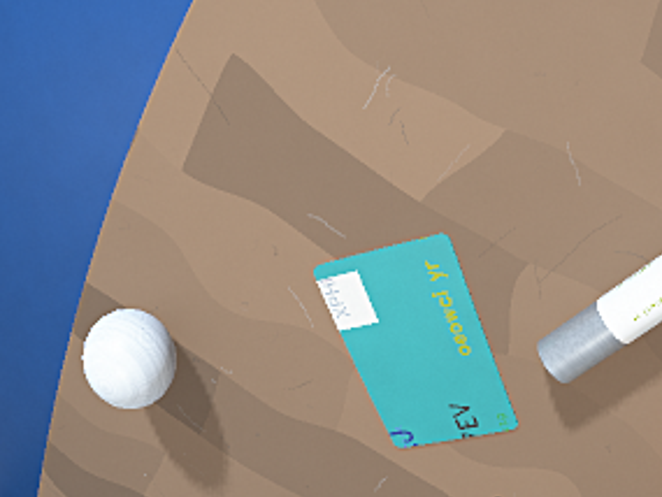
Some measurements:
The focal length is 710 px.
Q1. What's the depth to the battery at (628, 310)?
[A] 211 mm
[B] 146 mm
A1. A

Q2. Let me know the depth of the card at (416, 342).
[A] 87 mm
[B] 262 mm
[C] 151 mm
A2. B

Q3. Please tell me the depth of the point at (549, 465) as seen from the camera.
[A] 405 mm
[B] 268 mm
[C] 118 mm
[D] 178 mm
A3. B

